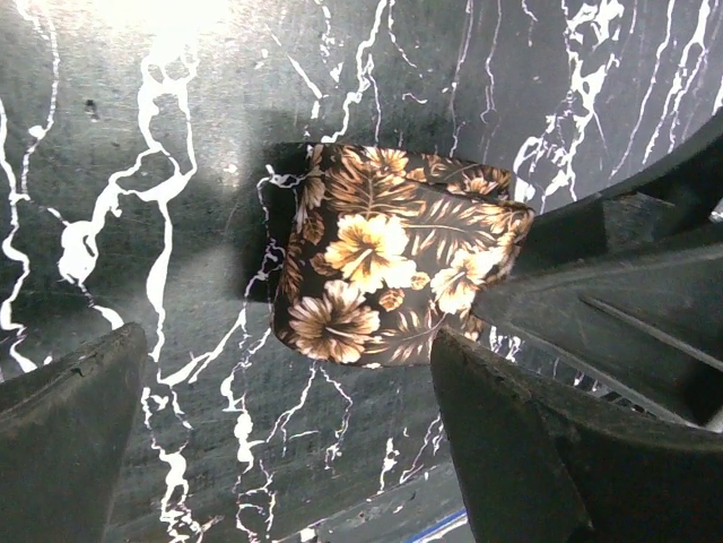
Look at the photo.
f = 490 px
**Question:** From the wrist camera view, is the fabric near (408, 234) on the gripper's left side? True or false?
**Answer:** False

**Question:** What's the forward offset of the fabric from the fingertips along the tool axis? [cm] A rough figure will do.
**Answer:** 3

